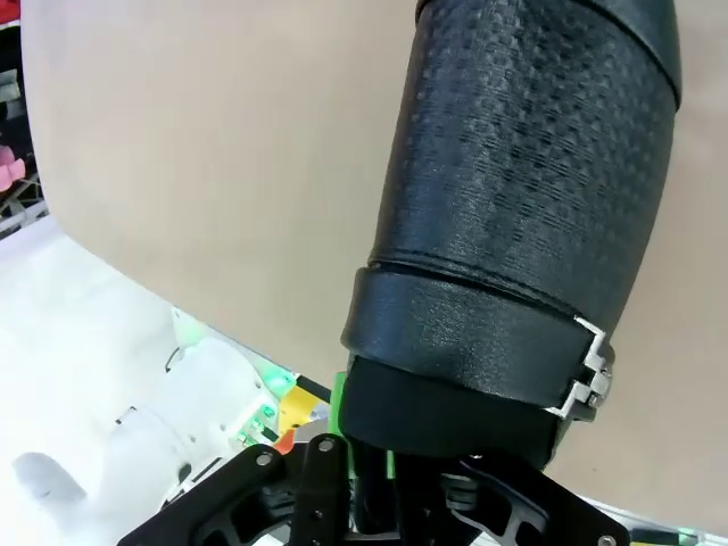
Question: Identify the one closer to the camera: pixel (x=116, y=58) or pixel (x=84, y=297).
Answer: Pixel (x=116, y=58).

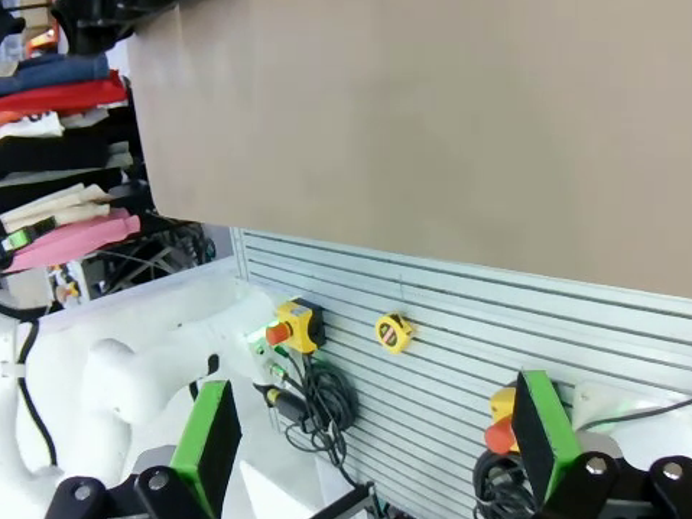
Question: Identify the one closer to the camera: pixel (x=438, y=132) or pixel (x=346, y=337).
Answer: Pixel (x=438, y=132).

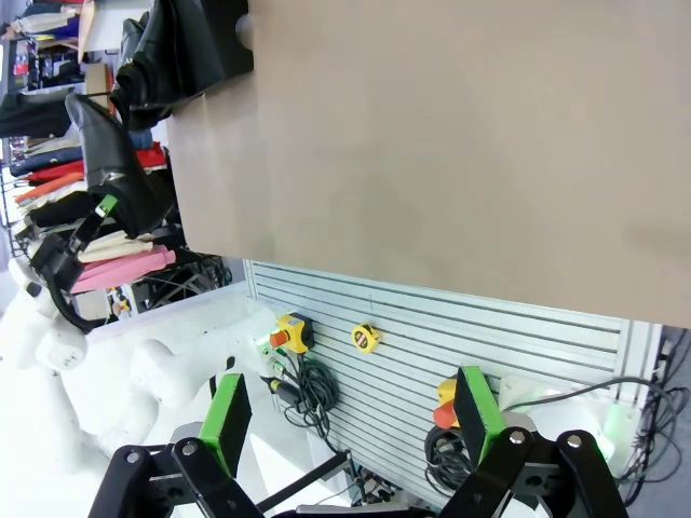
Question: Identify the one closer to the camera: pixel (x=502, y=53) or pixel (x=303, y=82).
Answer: Pixel (x=502, y=53).

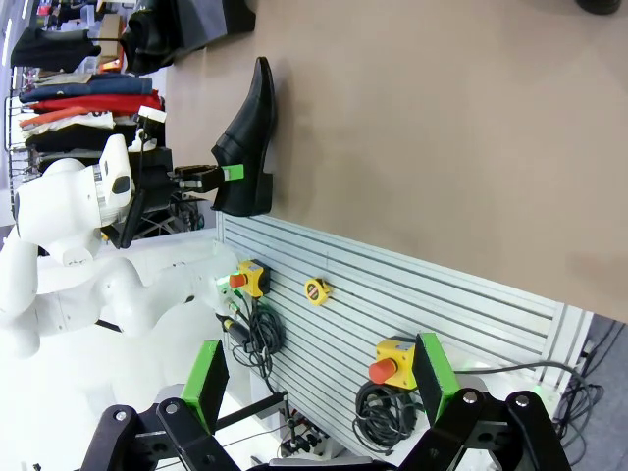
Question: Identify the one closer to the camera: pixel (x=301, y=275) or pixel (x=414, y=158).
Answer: Pixel (x=414, y=158).

